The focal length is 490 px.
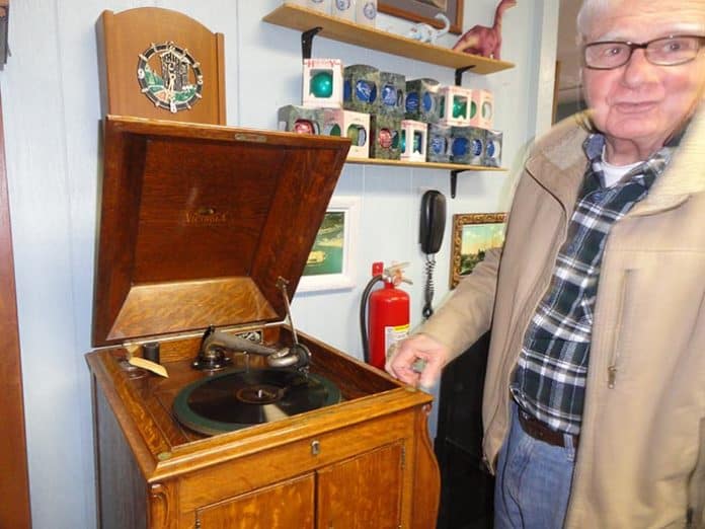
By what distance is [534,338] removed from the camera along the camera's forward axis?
1007 mm

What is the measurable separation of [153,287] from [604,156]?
3.68 ft

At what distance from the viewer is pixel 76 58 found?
1.27 metres

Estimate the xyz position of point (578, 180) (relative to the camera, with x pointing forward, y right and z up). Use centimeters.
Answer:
(102, 47, 17)

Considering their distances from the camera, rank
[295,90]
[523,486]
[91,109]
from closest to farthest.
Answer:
[523,486] → [91,109] → [295,90]

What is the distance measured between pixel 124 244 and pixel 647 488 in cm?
117

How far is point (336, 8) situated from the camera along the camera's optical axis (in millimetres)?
1521

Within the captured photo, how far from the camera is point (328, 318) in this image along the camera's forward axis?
1820 millimetres

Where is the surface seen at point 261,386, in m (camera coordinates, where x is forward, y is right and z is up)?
(1.20, -0.22, -0.30)

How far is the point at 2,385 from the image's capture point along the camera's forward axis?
1.20 metres

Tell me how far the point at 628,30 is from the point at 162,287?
1178 millimetres

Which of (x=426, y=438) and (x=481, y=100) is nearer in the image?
(x=426, y=438)

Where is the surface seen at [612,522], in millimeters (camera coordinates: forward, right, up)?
(886, 468, -465)

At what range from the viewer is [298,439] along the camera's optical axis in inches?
35.2

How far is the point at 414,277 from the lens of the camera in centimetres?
203

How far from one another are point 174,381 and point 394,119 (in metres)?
1.12

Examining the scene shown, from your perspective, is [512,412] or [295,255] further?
[295,255]

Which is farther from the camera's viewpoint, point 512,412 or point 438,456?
point 438,456

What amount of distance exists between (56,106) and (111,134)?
55 cm

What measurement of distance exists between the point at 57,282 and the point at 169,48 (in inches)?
27.5

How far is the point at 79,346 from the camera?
1367mm

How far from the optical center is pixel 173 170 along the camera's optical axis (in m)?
1.11

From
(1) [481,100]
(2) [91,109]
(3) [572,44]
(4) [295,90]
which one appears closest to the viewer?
(2) [91,109]
